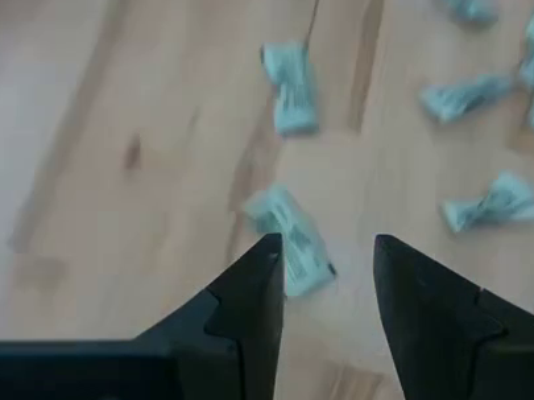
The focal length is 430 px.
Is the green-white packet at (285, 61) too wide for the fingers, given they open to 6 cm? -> no
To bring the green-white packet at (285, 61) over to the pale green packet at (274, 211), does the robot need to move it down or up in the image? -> down
